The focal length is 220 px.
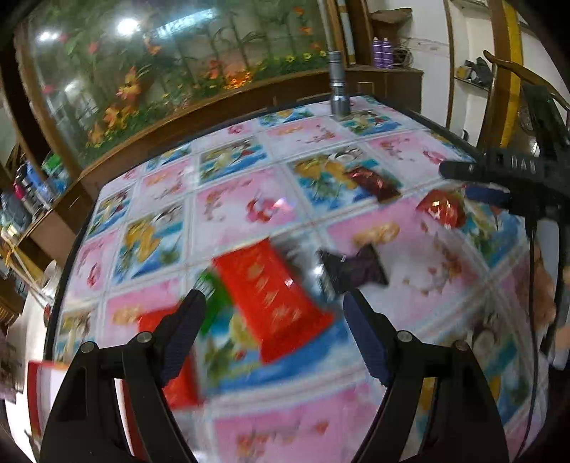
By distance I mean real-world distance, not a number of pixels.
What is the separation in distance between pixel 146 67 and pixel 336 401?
1385mm

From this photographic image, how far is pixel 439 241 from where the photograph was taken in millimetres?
181

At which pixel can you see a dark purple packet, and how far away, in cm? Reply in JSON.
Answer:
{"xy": [356, 269], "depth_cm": 16.4}

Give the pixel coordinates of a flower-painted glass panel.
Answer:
(160,64)

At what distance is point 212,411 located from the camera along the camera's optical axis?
0.418ft

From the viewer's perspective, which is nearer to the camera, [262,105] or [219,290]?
[219,290]

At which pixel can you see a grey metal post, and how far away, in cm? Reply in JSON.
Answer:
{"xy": [337, 86], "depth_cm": 38.0}

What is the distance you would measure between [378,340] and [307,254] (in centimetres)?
14.3

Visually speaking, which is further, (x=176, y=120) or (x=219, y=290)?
(x=176, y=120)

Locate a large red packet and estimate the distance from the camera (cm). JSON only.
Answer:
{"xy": [274, 299], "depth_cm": 17.1}

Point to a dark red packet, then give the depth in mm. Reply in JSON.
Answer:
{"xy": [374, 182], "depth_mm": 226}

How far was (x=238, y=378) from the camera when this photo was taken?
146 millimetres

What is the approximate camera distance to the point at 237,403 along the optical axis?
0.131 m

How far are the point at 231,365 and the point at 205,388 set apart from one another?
32 mm

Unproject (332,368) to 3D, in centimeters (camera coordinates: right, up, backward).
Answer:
(4.3, -10.1, -13.7)

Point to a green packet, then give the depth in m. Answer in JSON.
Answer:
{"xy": [214, 296], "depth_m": 0.181}

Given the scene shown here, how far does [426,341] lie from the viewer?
128 millimetres

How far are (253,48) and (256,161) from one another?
1087 millimetres

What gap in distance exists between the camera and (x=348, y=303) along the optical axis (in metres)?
0.104

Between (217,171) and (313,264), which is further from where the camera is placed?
(217,171)

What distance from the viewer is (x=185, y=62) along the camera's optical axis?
33.30 inches

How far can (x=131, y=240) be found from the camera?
29.2 centimetres

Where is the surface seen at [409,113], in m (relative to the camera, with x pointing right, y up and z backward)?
(0.314, 0.278, -0.384)
